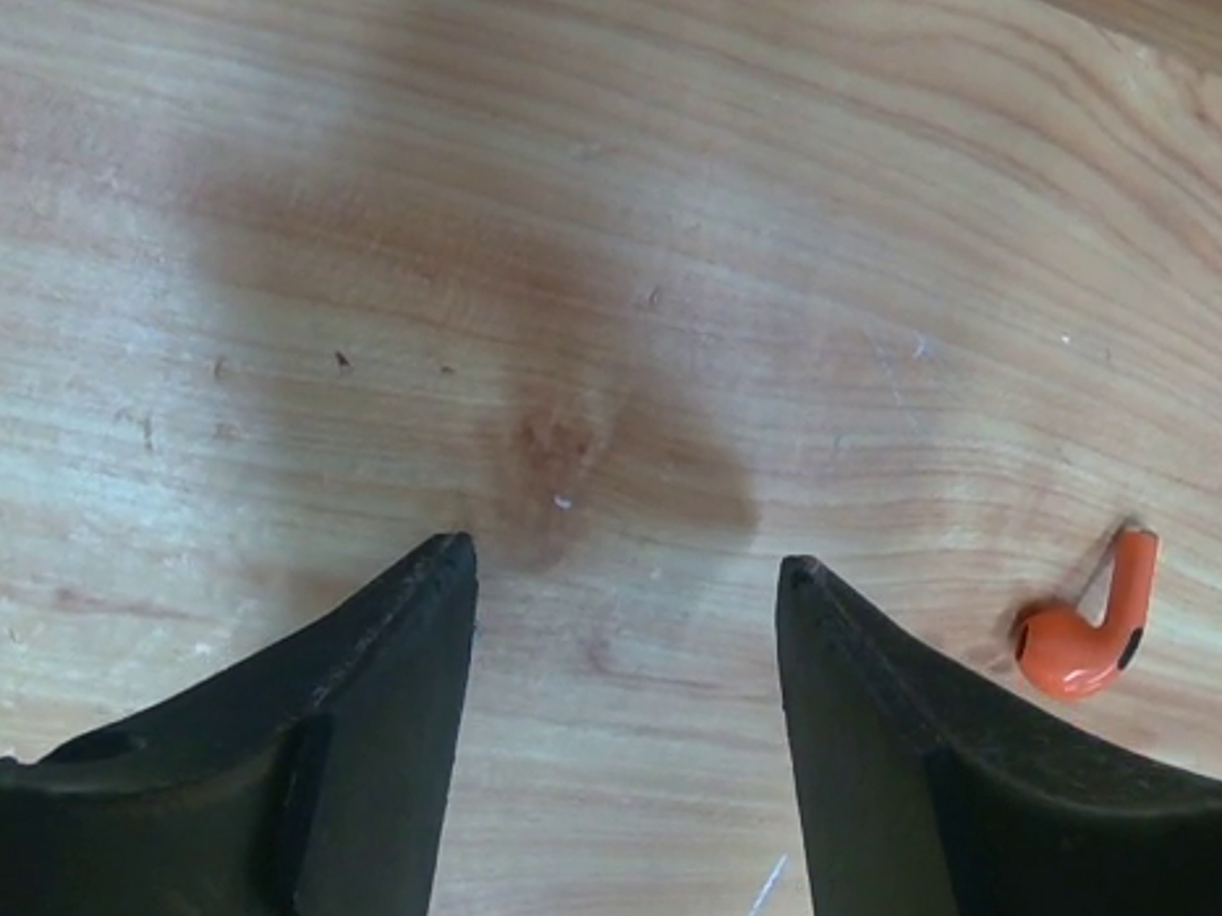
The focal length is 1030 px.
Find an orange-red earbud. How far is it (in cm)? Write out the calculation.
Location: (1071, 658)
Opposite edges: (1029, 679), (1153, 575)
Apparent span = √((1153 - 1029)² + (679 - 575)²) = 162 px
Actual span ≈ 2.7 cm
Distance from the camera = focal length × actual span / apparent span = 1030 × 2.7 / 162 = 17.2 cm
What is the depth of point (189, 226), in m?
0.128
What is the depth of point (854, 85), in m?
0.140
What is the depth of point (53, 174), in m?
0.122
